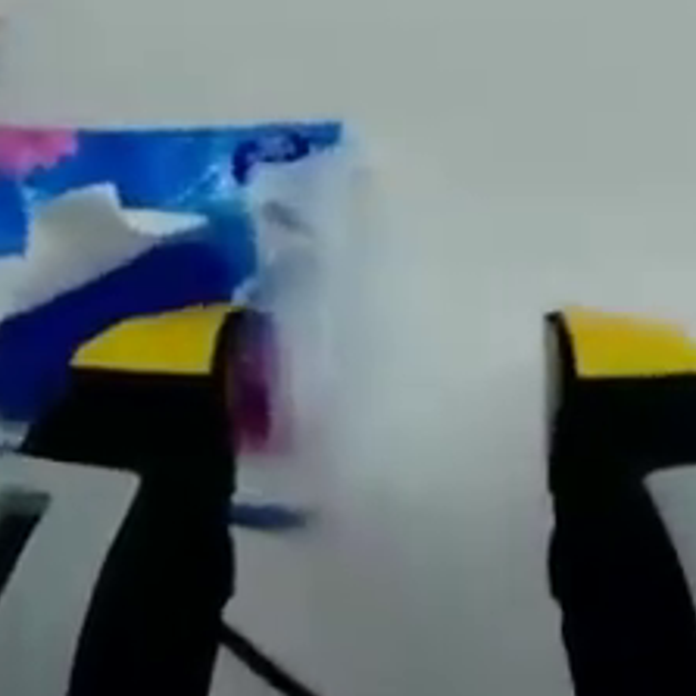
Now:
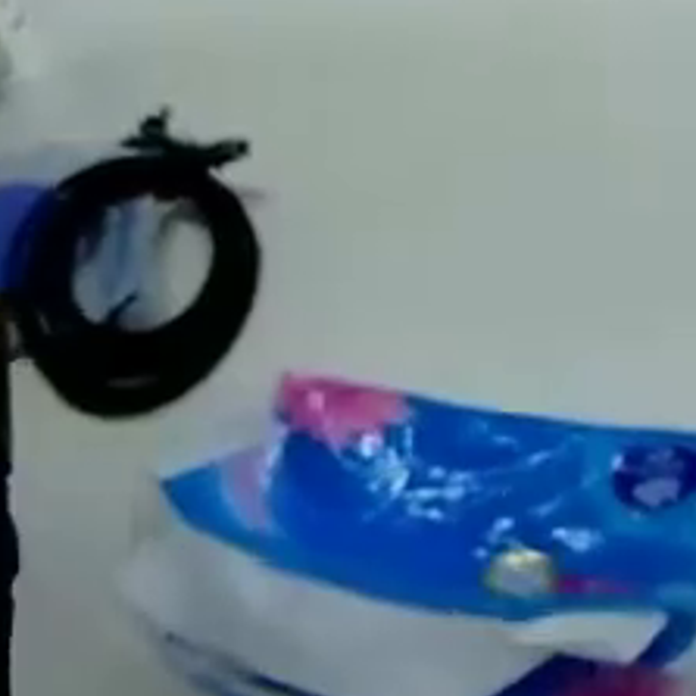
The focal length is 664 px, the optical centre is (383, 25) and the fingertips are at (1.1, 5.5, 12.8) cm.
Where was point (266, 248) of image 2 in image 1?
[0, 57]
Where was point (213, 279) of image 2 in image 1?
out of view
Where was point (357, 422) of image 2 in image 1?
[42, 157]
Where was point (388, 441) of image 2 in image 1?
[62, 164]
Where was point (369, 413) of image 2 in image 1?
[51, 147]
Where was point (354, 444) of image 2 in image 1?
[36, 172]
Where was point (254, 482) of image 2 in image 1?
out of view
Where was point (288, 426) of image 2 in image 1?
out of view
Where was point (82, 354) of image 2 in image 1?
out of view
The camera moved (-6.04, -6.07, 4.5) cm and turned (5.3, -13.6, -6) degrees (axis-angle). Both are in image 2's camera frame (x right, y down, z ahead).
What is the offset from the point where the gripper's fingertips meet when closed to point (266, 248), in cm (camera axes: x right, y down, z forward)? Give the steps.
Match in image 1: (0, 57)
Lens distortion: too large to triangulate
Depth ≈ 24.2 cm
Right of the camera ≈ -4.5 cm
Down from the camera ≈ 8.6 cm
From the fingertips = (right, down, depth) − fingertips = (-4.5, 8.6, 24.2) − (1.1, 5.5, 12.8) = (-5.6, 3.1, 11.4) cm
Would closing now pinch that exact spot? no
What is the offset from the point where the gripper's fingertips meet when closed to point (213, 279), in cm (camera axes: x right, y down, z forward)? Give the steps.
Match in image 1: out of view, so can't triangulate
Depth ≈ 22.4 cm
Right of the camera ≈ -6.2 cm
Down from the camera ≈ 9.3 cm
From the fingertips = (right, down, depth) − fingertips = (-6.2, 9.3, 22.4) − (1.1, 5.5, 12.8) = (-7.3, 3.8, 9.6) cm
Would closing now pinch that exact spot? no
